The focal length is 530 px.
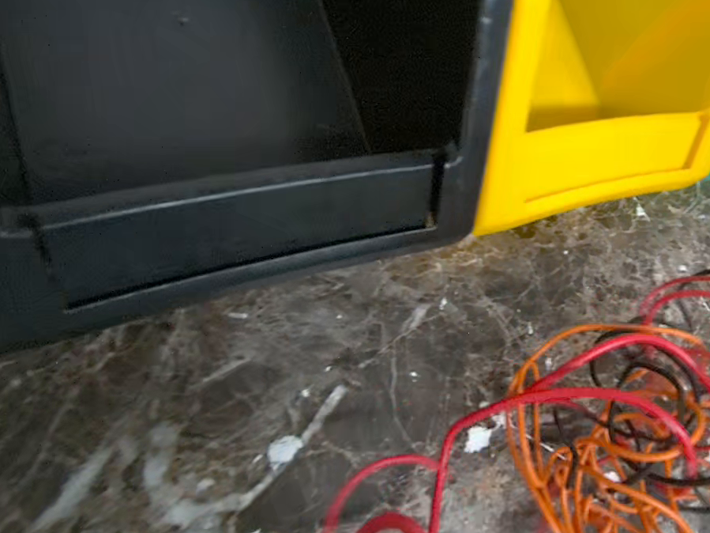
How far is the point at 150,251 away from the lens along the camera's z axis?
12.3 cm

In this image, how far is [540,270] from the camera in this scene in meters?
0.200

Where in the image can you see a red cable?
(447, 441)

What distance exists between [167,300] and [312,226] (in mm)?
37

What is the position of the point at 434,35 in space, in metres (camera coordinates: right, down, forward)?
(0.022, -0.057, 0.141)

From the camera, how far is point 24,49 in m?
0.162

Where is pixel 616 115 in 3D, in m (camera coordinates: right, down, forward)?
(0.118, -0.064, 0.227)

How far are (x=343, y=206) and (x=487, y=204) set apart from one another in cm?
4.5

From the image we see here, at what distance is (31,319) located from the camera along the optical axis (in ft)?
0.379

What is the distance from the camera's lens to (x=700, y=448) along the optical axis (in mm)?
192

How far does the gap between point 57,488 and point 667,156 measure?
215 millimetres

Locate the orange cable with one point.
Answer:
(623,522)

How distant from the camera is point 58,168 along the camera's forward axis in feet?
0.511

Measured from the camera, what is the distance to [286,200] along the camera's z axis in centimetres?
13.1

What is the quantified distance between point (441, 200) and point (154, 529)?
0.354 ft

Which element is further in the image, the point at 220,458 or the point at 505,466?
the point at 505,466

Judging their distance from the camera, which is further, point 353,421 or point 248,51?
point 248,51

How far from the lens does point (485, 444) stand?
0.173 meters

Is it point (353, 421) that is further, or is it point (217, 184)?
point (353, 421)
